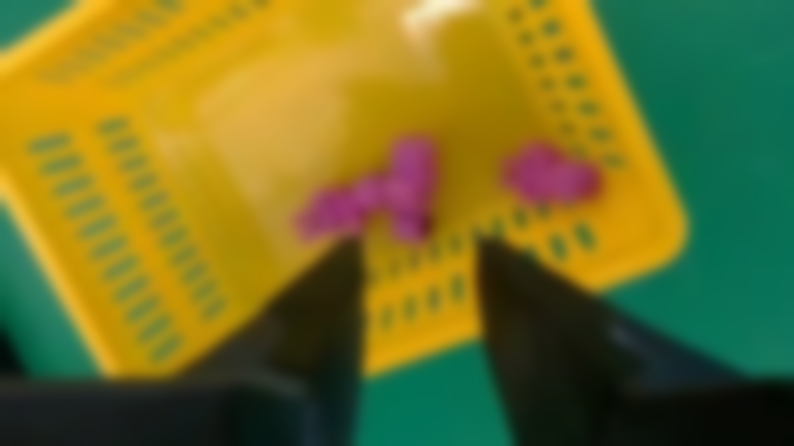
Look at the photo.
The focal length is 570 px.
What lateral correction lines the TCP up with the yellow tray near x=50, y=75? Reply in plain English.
9.2cm left to line up with the yellow tray near x=50, y=75.
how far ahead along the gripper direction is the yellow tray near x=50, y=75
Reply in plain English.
Approximately 4.7cm.
